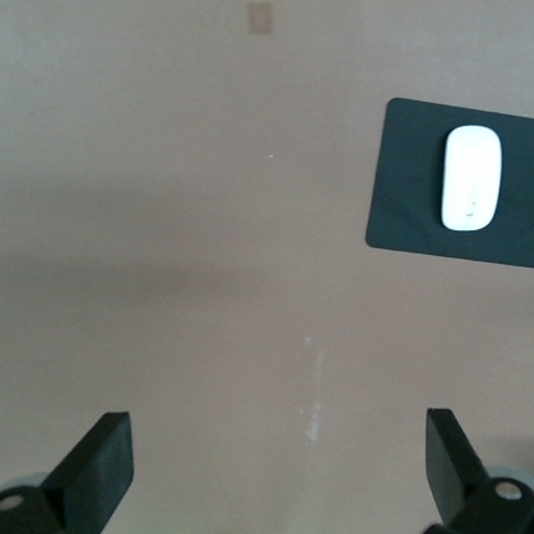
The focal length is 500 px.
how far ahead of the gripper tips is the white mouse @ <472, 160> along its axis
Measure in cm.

36.5 centimetres

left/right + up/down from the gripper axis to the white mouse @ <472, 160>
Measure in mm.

Right 176 millimetres, up 104 millimetres

